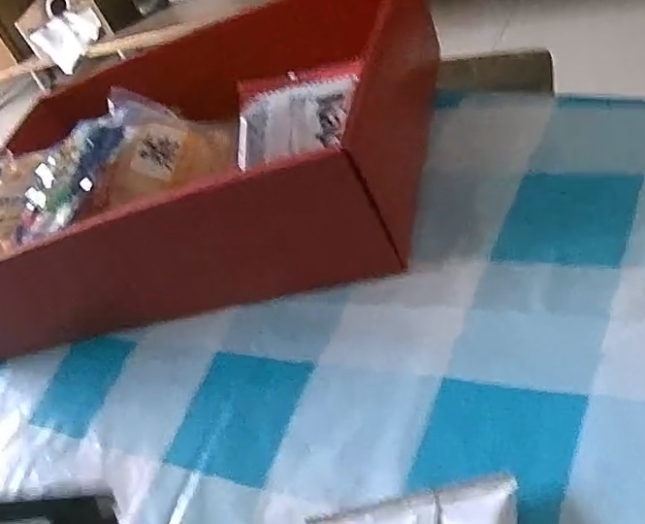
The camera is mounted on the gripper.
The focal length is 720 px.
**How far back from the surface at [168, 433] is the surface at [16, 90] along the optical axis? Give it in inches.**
Around 61.9 inches, I think.

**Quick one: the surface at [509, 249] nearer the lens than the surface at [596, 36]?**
Yes

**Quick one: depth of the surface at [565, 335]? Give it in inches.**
9.7 inches or so.

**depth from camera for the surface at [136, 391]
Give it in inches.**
About 13.0 inches from the camera.

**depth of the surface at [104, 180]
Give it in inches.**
Roughly 13.3 inches from the viewpoint.

